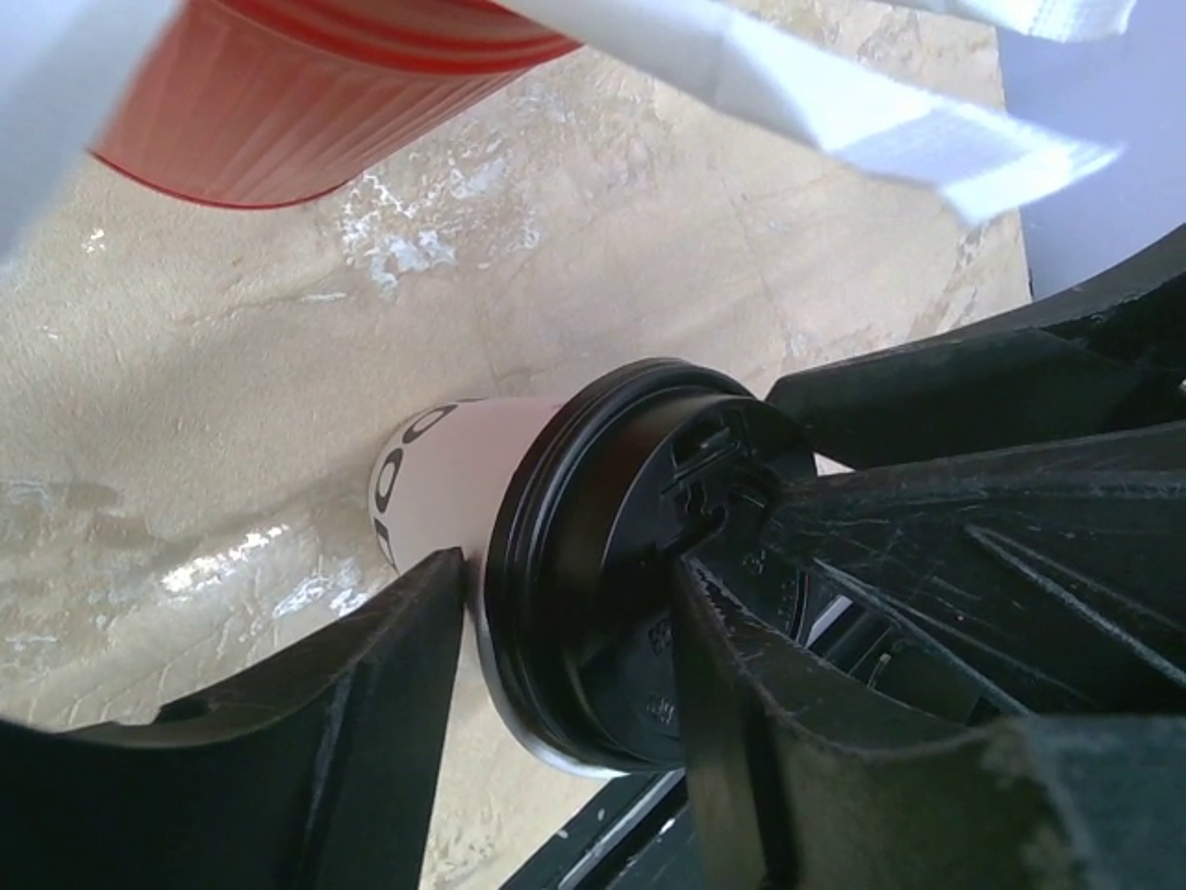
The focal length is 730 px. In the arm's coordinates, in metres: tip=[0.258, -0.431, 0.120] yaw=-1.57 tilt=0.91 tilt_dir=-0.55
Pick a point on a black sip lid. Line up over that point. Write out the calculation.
Black sip lid: at (595, 557)
Spot straight below the gripper: (565, 570)
Offset right in the picture ≈ -0.005 m, after correcting for the viewing angle (in raw pixels, the point is right of the landing spot)
Offset up in the picture ≈ 0.007 m
Picture right, in the arm's axes = (cos(yaw), sin(yaw)) = (cos(-1.57), sin(-1.57)) = (0.001, -1.000)
Picture up, in the arm's axes = (-sin(yaw), cos(yaw)) = (1.000, 0.001)
Move = offset right × picture right + offset up × picture up = -0.005 × (0.001, -1.000) + 0.007 × (1.000, 0.001) = (0.007, 0.005) m
New position = tip + move = (0.258, -0.431) + (0.007, 0.005) = (0.265, -0.426) m
Distance to move = √(0.007² + 0.005²) = 0.009 m
Already lined up (within 0.02 m)? 0.009 < 0.02, so yes
